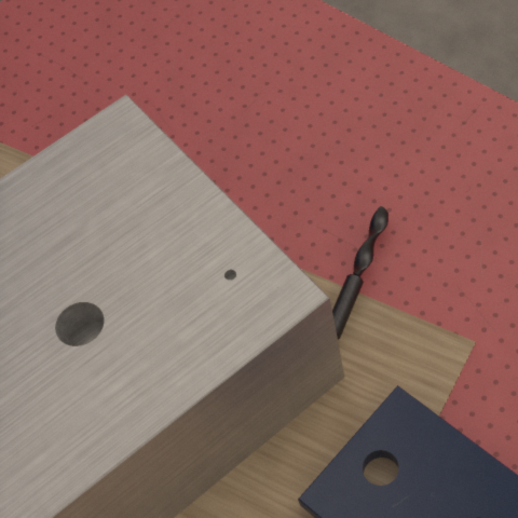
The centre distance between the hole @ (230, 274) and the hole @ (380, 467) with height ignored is 7.4 cm.
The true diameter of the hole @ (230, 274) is 0.5 cm.
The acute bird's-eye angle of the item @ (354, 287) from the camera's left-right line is 67°.
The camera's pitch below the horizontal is 58°.
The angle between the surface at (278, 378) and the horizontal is 90°.
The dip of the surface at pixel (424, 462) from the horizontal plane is 0°.
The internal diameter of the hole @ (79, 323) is 1.8 cm.
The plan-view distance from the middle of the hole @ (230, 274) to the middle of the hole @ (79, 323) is 5.7 cm.
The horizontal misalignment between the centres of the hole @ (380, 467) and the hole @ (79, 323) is 11.2 cm.
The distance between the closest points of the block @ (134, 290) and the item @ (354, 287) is 0.6 cm.
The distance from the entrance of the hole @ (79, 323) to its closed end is 1.6 cm.
